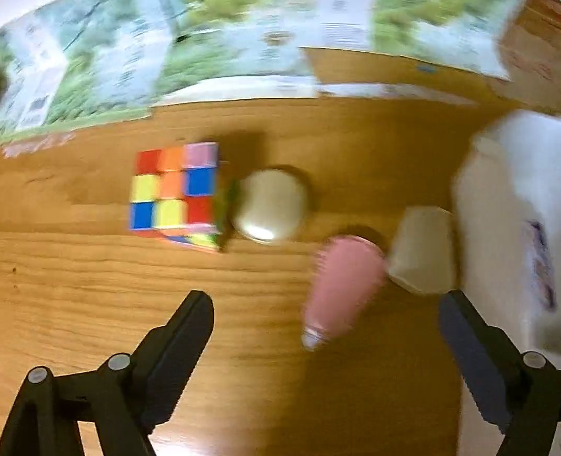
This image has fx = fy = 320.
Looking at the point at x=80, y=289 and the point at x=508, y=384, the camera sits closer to the point at x=508, y=384.
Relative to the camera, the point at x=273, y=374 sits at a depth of 20.5 cm.
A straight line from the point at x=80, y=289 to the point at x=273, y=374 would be 17.0 cm long.
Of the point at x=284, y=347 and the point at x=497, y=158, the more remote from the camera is the point at x=284, y=347.
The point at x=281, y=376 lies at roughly 20.5 cm from the camera.
